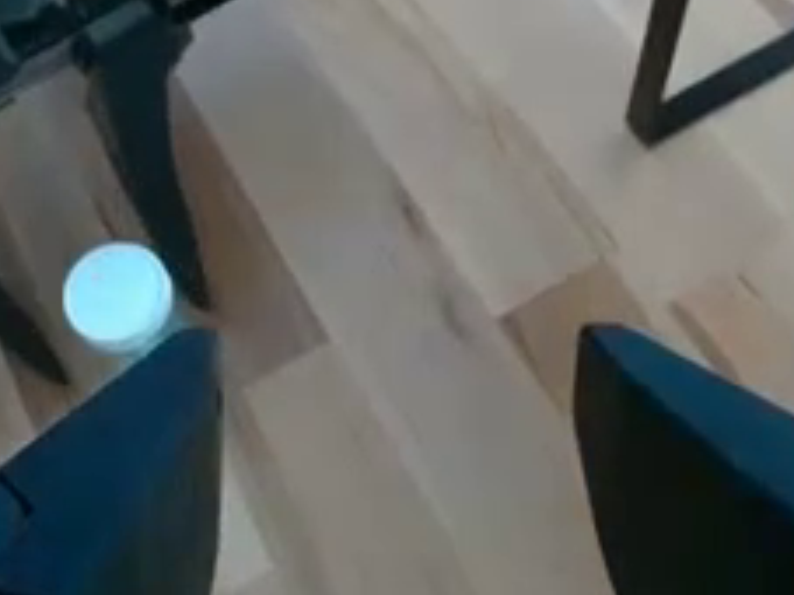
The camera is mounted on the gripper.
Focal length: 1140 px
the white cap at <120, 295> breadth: 3cm
